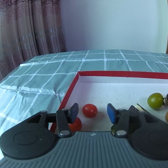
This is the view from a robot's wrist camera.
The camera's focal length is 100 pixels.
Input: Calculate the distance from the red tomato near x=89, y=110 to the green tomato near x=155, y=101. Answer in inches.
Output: Estimated: 5.0 inches.
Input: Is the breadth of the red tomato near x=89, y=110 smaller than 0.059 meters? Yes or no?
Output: Yes
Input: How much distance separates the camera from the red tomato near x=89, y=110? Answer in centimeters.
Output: The red tomato near x=89, y=110 sits about 16.0 centimeters away.
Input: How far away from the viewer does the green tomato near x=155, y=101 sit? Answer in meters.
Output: About 0.155 meters.
